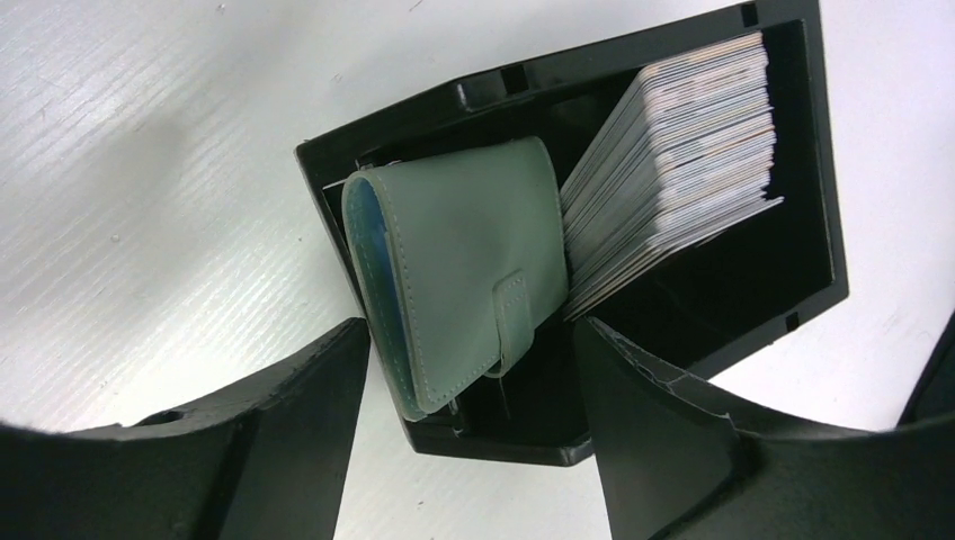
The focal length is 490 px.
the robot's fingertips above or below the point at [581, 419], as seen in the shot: above
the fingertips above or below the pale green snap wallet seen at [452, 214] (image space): below
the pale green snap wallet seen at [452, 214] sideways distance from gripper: 0.2 inches left
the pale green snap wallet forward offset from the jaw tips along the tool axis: 1.0 inches
